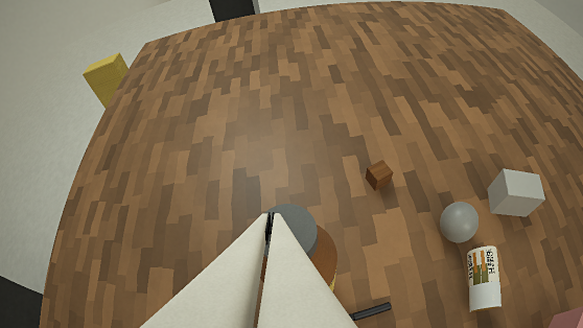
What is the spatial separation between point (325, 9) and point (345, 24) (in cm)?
10.5

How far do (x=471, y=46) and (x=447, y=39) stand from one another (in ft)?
0.19

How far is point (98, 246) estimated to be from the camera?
292mm

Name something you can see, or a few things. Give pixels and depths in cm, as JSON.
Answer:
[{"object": "ball", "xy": [459, 221], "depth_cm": 22.1}, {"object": "battery", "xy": [484, 279], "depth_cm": 19.1}, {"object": "block", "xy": [378, 174], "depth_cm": 28.3}]

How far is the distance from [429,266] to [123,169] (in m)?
0.43

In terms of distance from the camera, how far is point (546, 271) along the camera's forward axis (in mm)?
197

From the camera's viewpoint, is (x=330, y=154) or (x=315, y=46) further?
(x=315, y=46)

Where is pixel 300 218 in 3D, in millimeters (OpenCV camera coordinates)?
(4, 27, 129)

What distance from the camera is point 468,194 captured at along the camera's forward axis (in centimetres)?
27.5

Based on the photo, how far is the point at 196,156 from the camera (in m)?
0.36

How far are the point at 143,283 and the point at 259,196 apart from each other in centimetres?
17.5

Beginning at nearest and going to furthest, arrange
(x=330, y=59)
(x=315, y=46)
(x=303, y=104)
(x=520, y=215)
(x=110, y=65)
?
(x=520, y=215) → (x=303, y=104) → (x=330, y=59) → (x=315, y=46) → (x=110, y=65)

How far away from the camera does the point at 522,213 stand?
23.8cm

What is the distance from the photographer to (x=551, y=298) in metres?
0.18

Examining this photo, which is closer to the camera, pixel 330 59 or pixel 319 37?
pixel 330 59

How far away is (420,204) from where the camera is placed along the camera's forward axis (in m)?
0.28

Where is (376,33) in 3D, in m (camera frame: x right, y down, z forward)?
(0.181, -0.275, 0.507)

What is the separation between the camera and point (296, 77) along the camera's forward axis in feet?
1.44
